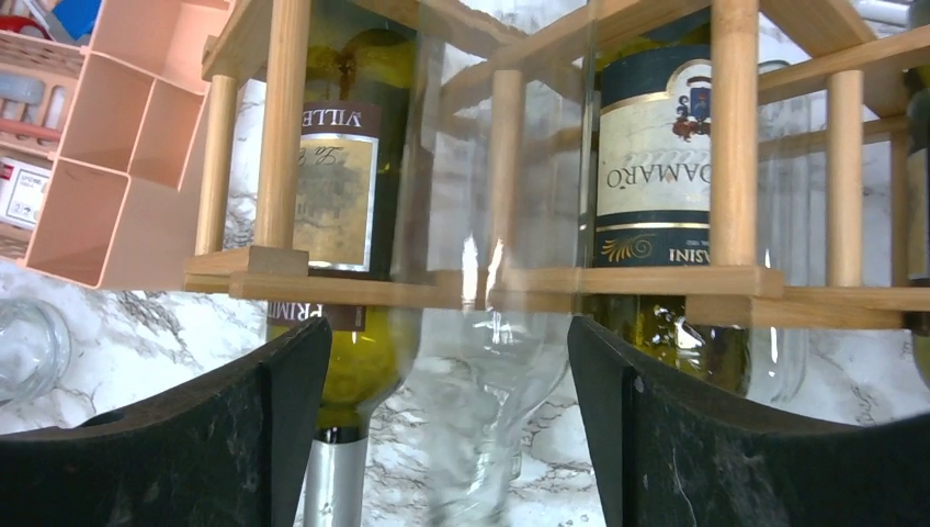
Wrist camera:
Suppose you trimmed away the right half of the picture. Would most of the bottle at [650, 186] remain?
no

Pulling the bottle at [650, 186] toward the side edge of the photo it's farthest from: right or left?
left

